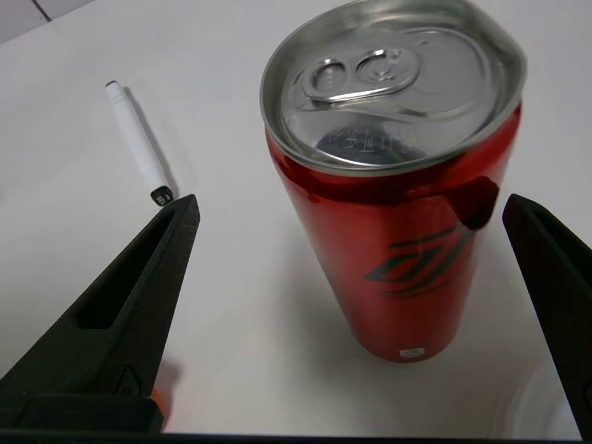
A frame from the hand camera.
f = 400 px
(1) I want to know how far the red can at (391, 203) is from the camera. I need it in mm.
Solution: 80 millimeters
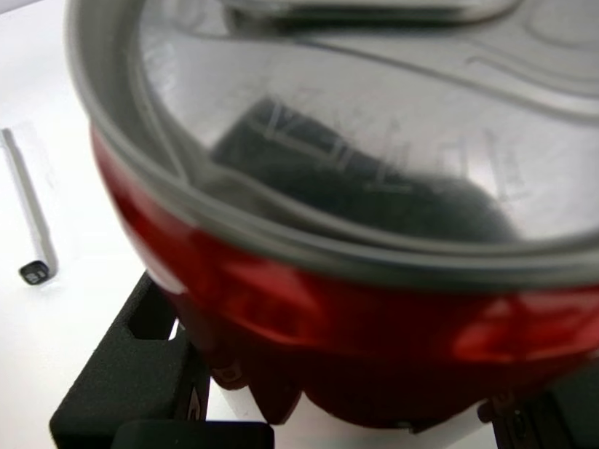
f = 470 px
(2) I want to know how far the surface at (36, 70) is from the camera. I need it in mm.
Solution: 406 millimeters
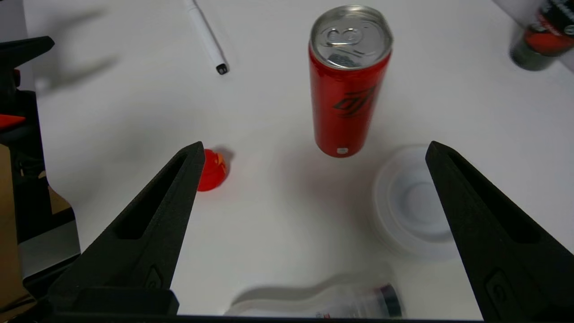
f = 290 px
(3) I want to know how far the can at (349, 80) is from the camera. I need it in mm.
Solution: 192 millimeters
